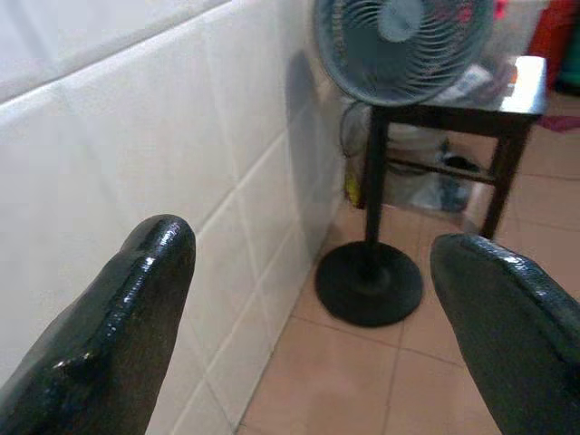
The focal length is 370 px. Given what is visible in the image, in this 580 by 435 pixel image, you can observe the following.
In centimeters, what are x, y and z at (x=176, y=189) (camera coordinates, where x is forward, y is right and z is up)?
(41.3, -13.0, 2.9)

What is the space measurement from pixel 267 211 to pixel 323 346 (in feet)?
1.250

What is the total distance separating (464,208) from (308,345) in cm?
63.4

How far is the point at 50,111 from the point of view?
0.267 m

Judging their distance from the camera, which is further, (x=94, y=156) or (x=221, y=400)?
(x=221, y=400)

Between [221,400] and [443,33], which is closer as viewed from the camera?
[443,33]

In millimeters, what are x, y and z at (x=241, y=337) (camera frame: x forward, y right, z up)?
(668, -93, -220)

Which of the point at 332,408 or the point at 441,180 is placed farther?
the point at 441,180

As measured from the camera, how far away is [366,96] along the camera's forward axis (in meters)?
0.565

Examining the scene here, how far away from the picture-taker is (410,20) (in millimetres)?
503

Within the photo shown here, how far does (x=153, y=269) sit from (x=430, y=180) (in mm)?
1097

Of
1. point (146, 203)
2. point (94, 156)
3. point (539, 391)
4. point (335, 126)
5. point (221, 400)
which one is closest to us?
point (539, 391)

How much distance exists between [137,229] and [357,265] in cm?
92.5

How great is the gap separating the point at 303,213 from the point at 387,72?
0.385m

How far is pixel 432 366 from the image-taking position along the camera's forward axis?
0.811 m

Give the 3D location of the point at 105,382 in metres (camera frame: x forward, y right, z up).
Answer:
(0.057, -0.029, -0.026)

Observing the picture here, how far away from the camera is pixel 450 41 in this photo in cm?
50.6

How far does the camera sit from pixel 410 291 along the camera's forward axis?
91.2 cm

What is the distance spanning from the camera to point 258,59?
0.530m

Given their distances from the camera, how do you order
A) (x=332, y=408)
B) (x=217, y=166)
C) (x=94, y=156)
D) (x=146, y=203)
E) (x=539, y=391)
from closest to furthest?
1. (x=539, y=391)
2. (x=94, y=156)
3. (x=146, y=203)
4. (x=217, y=166)
5. (x=332, y=408)

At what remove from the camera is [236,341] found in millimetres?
644

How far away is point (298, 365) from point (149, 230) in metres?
0.813

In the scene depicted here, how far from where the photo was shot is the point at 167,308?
8.2 centimetres
